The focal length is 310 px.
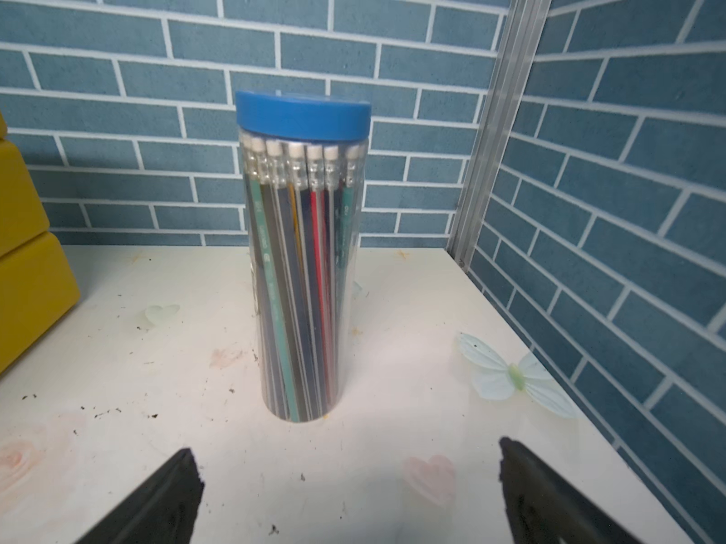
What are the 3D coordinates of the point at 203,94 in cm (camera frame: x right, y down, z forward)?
(-21.0, -21.5, 39.2)

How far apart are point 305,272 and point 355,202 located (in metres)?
0.047

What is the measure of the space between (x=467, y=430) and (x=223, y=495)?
18.3 cm

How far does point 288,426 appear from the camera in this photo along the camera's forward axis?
228 mm

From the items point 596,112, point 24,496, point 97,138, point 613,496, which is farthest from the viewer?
point 97,138

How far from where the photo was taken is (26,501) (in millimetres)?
165

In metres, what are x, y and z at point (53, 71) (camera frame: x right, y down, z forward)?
(-0.383, -0.231, 0.359)

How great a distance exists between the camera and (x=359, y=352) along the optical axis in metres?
0.306

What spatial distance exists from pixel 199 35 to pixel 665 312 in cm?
55.2

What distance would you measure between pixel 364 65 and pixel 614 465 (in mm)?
461

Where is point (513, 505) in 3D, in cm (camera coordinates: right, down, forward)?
(4.2, 6.1, 8.7)

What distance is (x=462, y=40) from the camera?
1.343 feet

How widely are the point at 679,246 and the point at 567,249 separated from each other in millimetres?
109

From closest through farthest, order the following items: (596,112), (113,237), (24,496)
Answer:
(24,496) → (596,112) → (113,237)

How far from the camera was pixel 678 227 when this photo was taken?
0.273 meters

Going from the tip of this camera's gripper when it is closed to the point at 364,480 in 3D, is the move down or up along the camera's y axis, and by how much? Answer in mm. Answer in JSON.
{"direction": "down", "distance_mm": 79}

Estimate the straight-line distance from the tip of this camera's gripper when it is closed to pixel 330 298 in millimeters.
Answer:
106

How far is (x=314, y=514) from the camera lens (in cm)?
18.3

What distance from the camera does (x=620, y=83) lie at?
326 mm

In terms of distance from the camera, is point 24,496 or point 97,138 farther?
point 97,138

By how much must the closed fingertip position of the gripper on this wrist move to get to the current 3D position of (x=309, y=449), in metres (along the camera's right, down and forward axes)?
(-0.033, 0.067, 0.123)

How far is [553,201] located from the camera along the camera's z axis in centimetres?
40.1

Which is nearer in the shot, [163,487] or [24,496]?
[163,487]

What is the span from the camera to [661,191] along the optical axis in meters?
0.287

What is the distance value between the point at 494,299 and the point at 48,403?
1.758 ft

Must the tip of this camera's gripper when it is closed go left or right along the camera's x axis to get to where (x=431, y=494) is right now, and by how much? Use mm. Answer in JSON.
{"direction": "right", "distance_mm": 52}

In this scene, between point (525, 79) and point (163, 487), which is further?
point (525, 79)
